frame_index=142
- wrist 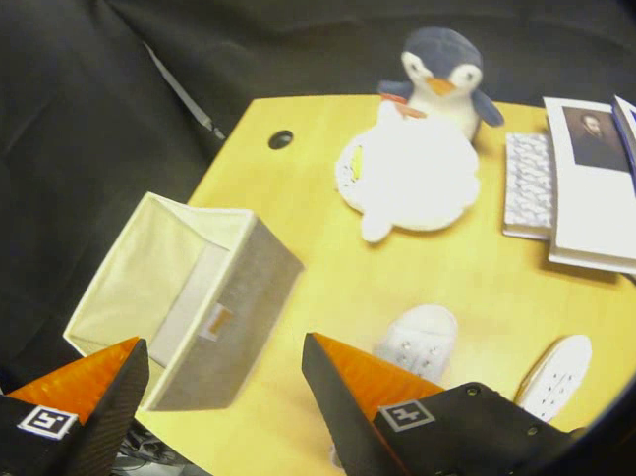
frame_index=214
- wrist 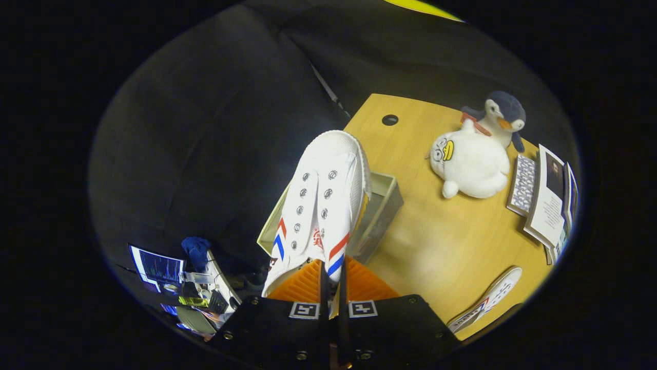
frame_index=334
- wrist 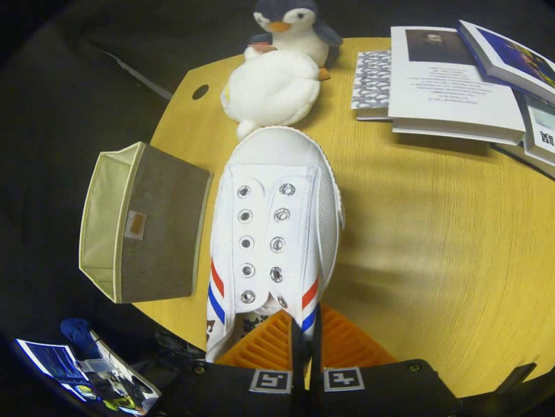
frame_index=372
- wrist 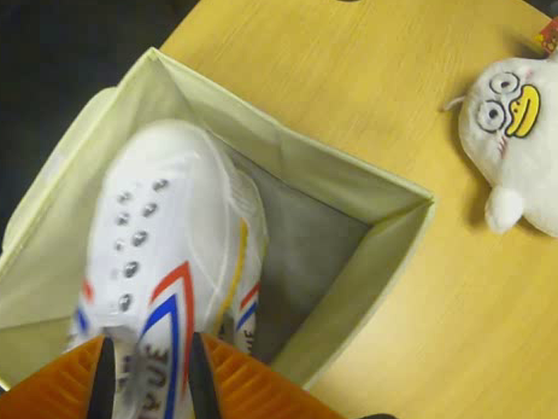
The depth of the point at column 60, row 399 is 9 cm.
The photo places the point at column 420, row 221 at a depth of 20 cm.
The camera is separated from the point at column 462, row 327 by 34 cm.
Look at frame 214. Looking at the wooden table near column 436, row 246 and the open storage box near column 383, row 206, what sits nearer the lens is the open storage box.
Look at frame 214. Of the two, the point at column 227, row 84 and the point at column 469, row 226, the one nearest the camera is the point at column 469, row 226.
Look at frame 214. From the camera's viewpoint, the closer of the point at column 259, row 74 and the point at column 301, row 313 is the point at column 301, row 313.
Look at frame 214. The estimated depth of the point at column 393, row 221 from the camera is 37 cm.
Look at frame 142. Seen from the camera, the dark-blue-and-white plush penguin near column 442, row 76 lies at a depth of 32 cm.
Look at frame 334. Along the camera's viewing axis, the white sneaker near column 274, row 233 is 12 cm out.
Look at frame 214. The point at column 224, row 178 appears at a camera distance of 65 cm.
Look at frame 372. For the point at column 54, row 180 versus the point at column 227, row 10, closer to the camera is the point at column 54, row 180.
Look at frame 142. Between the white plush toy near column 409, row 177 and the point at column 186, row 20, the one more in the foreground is the white plush toy near column 409, row 177.
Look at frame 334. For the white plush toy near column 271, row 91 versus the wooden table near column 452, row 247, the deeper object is the white plush toy.
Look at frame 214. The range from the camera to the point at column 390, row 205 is 29 cm.
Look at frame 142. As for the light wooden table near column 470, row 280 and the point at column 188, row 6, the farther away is the point at column 188, row 6.
